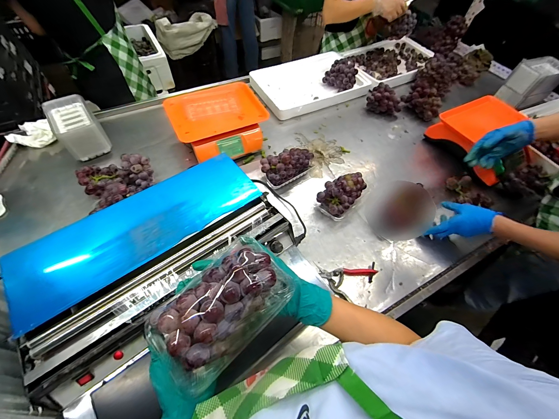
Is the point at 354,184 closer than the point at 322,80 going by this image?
Yes

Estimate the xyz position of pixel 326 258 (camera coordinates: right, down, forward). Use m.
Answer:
(0.131, 0.138, 0.687)

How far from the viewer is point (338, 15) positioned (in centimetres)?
120.0

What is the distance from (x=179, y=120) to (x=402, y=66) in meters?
1.303

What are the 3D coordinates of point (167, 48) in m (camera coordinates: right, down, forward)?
(-1.019, -1.468, 2.221)

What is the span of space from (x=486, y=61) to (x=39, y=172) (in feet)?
7.879

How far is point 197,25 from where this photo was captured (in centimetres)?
219.5

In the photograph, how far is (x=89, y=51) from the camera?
1.033m

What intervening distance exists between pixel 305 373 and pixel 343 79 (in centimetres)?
119.0

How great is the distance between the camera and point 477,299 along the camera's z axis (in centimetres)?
117.8

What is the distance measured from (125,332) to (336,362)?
342mm

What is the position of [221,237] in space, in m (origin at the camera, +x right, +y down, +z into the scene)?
(-0.123, 0.059, 0.518)

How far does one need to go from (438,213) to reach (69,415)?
3.246 ft

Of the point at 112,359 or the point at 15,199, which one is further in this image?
the point at 15,199

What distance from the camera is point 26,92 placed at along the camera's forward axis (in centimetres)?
100.4

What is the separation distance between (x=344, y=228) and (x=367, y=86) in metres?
0.845

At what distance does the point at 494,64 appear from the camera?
1567mm

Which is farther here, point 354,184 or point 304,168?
point 304,168

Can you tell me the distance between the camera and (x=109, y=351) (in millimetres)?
415

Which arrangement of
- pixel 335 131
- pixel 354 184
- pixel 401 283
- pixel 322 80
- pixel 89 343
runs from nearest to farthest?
pixel 89 343
pixel 401 283
pixel 354 184
pixel 335 131
pixel 322 80

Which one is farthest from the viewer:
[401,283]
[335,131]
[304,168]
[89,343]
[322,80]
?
[322,80]

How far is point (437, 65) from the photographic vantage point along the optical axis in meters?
1.231

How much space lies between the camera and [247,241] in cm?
33.9
